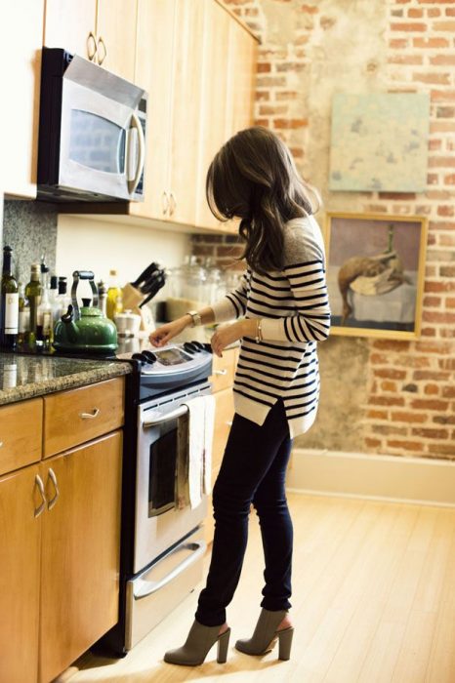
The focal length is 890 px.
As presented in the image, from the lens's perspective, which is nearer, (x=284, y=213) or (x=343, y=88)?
(x=284, y=213)

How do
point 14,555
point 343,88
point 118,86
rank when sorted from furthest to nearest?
point 343,88 > point 118,86 > point 14,555

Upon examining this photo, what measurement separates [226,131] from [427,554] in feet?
7.07

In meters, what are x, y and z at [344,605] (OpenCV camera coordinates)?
(0.41, 0.94, 3.16)

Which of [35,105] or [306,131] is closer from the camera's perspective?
[35,105]

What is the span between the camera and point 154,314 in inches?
168

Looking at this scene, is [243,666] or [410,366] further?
[410,366]

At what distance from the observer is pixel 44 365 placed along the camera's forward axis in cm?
241

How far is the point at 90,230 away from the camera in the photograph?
3678 mm

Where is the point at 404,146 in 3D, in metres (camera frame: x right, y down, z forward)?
(0.89, -0.98, 4.49)

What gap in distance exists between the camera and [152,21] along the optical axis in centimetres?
328

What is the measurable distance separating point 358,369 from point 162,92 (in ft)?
6.28

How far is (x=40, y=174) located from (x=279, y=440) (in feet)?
3.36

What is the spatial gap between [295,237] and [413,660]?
138cm

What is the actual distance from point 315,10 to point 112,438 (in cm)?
298

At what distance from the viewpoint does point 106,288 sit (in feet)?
11.4

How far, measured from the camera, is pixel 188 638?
2.58m

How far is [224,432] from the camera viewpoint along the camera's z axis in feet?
12.3

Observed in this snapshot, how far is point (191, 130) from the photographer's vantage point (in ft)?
12.5

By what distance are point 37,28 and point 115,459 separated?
1.23 meters

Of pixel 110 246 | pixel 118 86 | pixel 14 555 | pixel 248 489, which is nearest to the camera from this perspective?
pixel 14 555

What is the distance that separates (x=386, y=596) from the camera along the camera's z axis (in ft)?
10.7

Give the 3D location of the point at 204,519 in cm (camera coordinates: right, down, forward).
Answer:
(-9, 67, 333)
